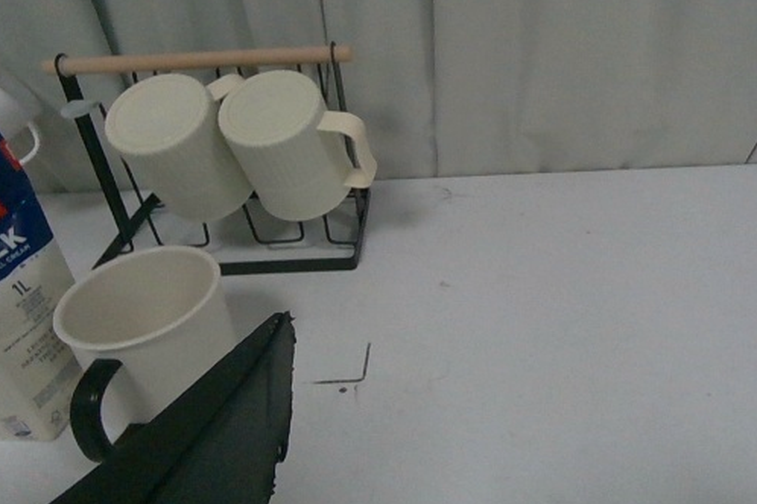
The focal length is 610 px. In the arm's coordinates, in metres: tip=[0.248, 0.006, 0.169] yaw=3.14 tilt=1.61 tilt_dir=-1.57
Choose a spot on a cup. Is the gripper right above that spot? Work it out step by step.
Cup: pixel (278, 128)
Where the gripper would land: below the picture
Offset right in the picture ≈ -0.146 m
Offset up in the picture ≈ 0.318 m
Picture right, in the arm's axes = (cos(yaw), sin(yaw)) = (cos(3.14), sin(3.14)) = (-1.000, 0.002)
Picture up, in the arm's axes = (-sin(yaw), cos(yaw)) = (-0.002, -1.000)
Move = offset right × picture right + offset up × picture up = -0.146 × (-1.000, 0.002) + 0.318 × (-0.002, -1.000) = (0.145, -0.318) m
New position = tip + move = (0.248, 0.006) + (0.145, -0.318) = (0.393, -0.312) m
Length of the move = √(0.145² + (-0.318)²) = 0.349 m
Lined up (within 0.02 m)? 0.349 ≥ 0.02, so no
